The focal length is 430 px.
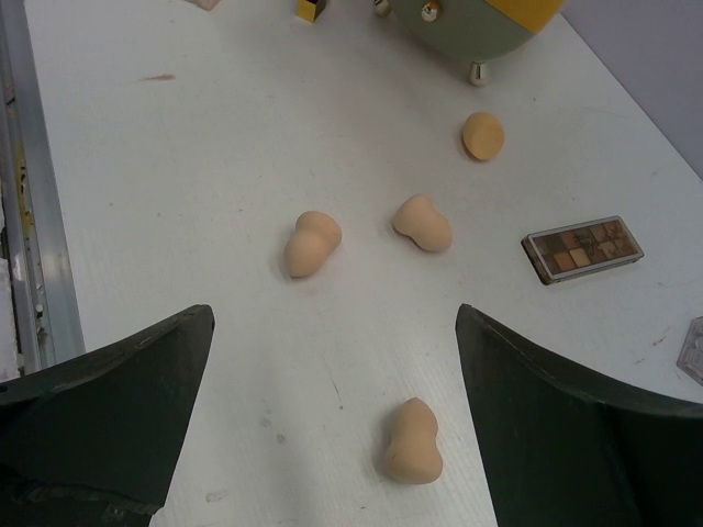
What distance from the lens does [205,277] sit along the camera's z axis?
1.107 feet

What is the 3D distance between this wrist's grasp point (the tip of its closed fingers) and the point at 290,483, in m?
0.187

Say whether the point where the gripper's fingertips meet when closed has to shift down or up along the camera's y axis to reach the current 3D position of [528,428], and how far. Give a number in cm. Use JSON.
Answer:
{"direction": "down", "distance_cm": 1.7}

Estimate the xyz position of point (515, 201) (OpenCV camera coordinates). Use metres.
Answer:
(0.172, -0.072, 0.450)

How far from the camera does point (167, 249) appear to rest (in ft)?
1.116

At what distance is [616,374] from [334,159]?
32.6cm

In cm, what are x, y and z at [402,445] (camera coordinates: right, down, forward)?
(3.4, 11.6, 28.4)

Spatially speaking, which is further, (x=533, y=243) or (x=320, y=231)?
(x=533, y=243)

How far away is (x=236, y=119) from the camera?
1.371 feet

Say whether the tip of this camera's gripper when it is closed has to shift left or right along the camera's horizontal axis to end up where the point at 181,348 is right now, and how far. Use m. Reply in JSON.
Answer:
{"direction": "left", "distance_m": 0.043}

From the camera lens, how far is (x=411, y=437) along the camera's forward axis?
0.937 feet

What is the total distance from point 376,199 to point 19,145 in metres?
0.313

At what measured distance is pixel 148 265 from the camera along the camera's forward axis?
33.1 cm

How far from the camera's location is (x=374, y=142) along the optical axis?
44.4 centimetres

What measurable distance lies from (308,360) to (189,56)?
0.341m

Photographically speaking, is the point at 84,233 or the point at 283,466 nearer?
the point at 283,466

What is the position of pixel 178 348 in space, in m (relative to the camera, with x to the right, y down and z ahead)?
(-0.049, 0.022, 0.122)

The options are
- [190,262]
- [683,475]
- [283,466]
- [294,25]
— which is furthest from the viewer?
[294,25]

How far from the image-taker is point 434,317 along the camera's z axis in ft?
1.200

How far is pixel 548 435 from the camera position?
8.2 cm

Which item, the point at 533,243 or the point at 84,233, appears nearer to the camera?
the point at 84,233

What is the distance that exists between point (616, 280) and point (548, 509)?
0.419 metres

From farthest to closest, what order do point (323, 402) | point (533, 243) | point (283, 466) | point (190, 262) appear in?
point (533, 243), point (190, 262), point (323, 402), point (283, 466)

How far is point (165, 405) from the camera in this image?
114 mm

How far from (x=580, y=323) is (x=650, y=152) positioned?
0.985 ft

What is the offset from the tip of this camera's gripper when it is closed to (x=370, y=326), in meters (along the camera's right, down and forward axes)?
(0.022, 0.029, 0.200)

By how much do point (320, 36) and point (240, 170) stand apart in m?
0.224
